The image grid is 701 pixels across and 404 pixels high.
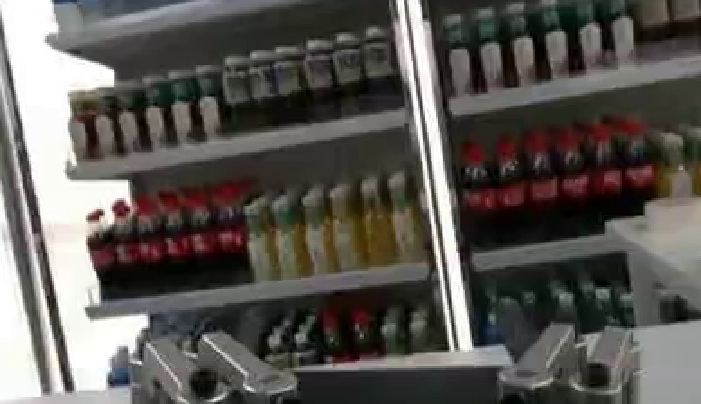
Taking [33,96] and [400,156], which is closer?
[400,156]

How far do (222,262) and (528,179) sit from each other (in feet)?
2.554

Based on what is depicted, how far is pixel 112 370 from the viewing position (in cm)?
156.4

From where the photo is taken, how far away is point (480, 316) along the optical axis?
1328 mm

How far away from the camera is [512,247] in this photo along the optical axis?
4.357 feet

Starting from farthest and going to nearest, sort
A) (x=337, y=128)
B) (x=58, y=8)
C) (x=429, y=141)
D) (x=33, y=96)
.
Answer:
(x=33, y=96) > (x=58, y=8) > (x=337, y=128) > (x=429, y=141)

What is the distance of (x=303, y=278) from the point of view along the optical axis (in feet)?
4.667

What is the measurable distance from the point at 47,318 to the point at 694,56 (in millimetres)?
2244

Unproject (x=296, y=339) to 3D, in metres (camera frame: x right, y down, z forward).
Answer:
(-0.131, 0.333, 1.457)

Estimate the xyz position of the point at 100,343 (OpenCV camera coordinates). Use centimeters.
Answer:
(-94.0, 53.0, 226.6)

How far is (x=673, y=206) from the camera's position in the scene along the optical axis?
104.1cm

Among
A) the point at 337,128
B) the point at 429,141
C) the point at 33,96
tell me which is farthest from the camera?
the point at 33,96

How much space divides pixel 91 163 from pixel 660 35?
141.0 cm

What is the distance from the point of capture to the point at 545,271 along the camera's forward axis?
4.993 ft

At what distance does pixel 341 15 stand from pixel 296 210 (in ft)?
1.835

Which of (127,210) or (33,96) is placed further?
(33,96)

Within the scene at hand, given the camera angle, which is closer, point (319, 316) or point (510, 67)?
point (510, 67)

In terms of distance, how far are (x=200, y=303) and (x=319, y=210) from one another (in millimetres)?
374

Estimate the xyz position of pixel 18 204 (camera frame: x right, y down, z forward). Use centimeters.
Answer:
(-123.2, 1.0, 223.7)

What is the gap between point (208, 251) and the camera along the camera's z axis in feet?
4.887

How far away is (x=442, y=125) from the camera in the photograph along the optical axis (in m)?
1.250

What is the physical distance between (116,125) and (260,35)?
465mm

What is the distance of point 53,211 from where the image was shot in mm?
2250
